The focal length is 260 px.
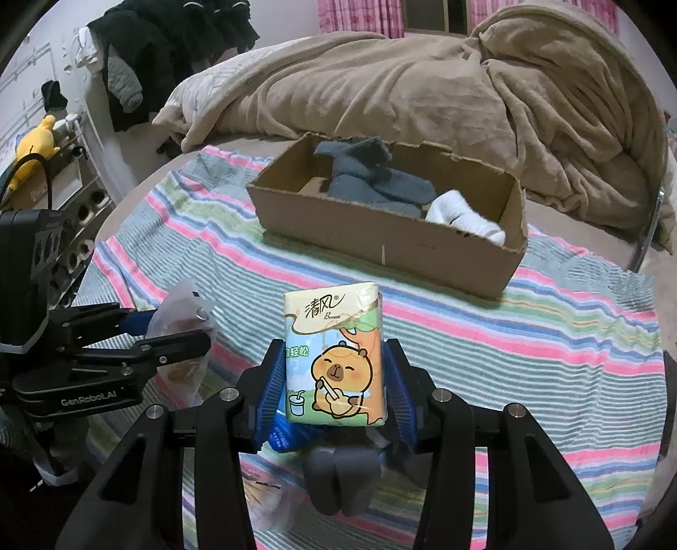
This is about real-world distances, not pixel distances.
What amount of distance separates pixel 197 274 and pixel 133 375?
6.93 inches

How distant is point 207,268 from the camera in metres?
0.260

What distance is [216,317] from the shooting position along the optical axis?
0.765 feet

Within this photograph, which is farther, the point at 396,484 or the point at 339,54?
the point at 339,54

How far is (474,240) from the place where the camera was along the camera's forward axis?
0.159 m

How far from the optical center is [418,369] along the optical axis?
0.090 meters

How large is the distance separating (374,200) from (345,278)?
0.086m

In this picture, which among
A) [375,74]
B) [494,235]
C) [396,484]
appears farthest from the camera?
[375,74]

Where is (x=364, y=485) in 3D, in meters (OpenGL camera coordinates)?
(0.019, -0.133, -0.121)

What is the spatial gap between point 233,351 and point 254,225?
151 millimetres

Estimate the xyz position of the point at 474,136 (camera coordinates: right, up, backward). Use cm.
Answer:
(22.3, 21.8, -32.3)

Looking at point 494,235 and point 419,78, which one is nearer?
point 494,235

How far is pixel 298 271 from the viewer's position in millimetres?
246

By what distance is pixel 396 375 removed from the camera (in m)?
0.088

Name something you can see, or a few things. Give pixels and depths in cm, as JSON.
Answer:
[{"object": "tan blanket", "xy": [423, 93], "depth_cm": 33.1}, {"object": "upright tissue pack", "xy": [334, 356], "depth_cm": 10.3}, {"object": "white sock", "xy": [466, 218], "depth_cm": 20.3}, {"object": "cardboard box", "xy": [381, 241], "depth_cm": 21.1}, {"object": "dark grey sock", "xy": [343, 477], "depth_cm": 12.0}, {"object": "striped sheet", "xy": [529, 339], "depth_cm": 16.3}]

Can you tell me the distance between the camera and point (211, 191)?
353 mm

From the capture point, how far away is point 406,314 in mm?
199

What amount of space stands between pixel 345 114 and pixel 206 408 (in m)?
0.475
